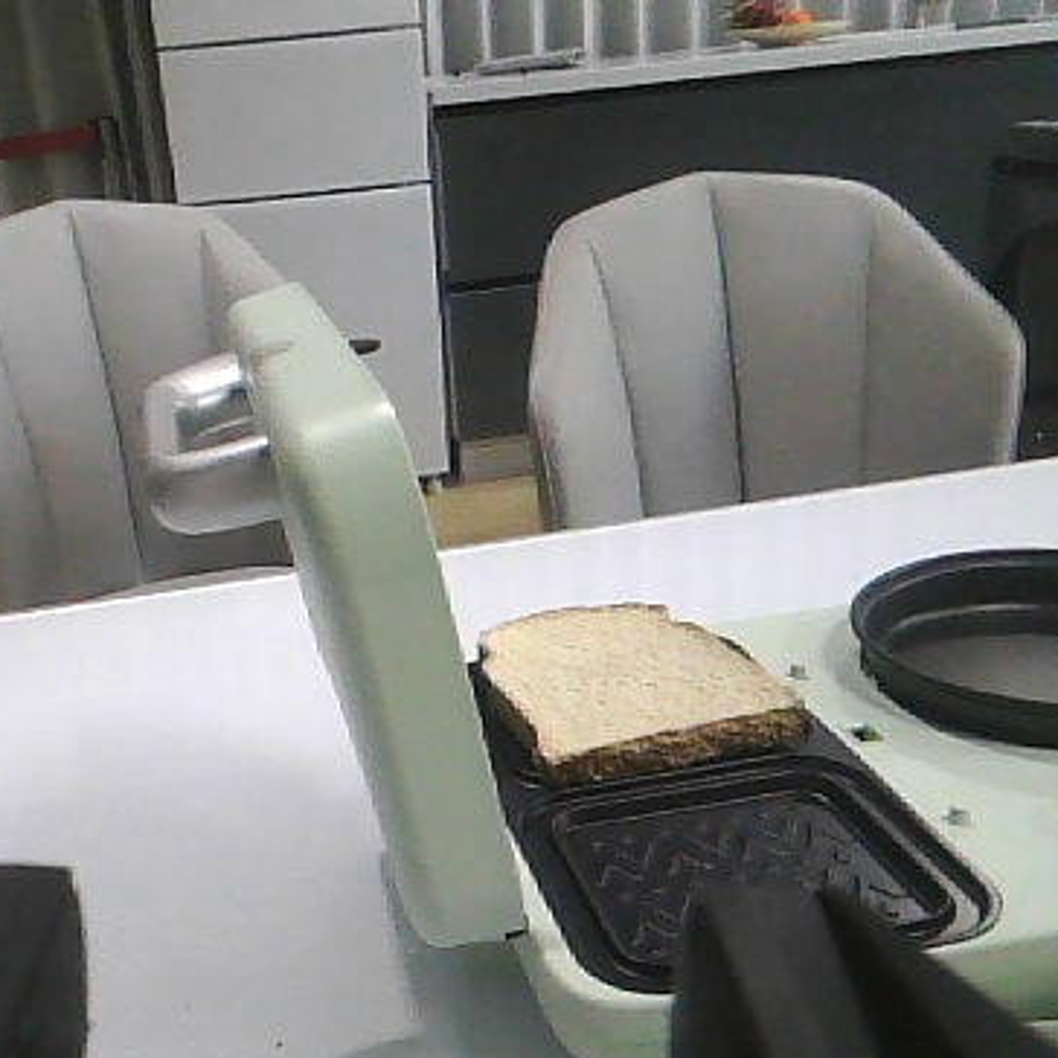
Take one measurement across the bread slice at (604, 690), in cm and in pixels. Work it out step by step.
Physical size ~ 10.8 cm
Edges: (498, 708), (756, 665)
Apparent size = sqrt((756 - 498)**2 + (708 - 665)**2) = 262 px
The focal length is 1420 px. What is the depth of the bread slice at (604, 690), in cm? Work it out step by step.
Distance = focal length * physical size / apparent size = 1420 * 10.8 / 262 = 58.5 cm
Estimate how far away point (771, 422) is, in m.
1.464
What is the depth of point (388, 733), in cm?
36.0
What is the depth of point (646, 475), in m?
1.446
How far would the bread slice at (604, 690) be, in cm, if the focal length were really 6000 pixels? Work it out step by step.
Distance = focal length * physical size / apparent size = 6000 * 10.8 / 262 = 247.3 cm
